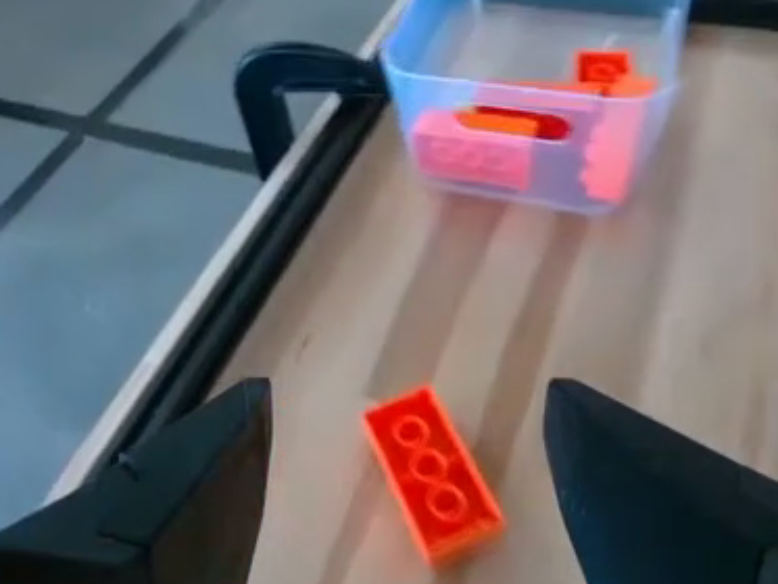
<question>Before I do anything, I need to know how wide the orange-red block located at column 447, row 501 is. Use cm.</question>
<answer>I'd say 3.3 centimetres.</answer>
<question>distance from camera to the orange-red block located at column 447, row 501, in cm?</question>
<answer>The camera is 26.2 centimetres from the orange-red block located at column 447, row 501.</answer>
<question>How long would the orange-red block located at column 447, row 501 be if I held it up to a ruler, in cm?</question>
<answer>6.6 centimetres.</answer>
